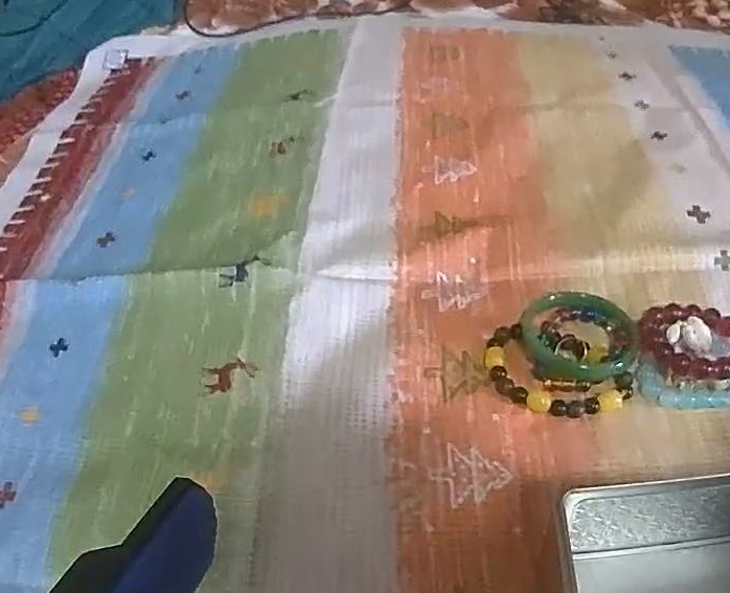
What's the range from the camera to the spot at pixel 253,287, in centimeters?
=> 42.2 cm.
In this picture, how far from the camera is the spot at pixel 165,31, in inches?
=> 29.9 in.
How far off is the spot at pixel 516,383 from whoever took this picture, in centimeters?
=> 35.9 cm.
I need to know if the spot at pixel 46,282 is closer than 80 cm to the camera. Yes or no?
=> Yes.
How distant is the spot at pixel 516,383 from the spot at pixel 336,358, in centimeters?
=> 10.6 cm.
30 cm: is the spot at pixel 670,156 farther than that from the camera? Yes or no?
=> Yes.
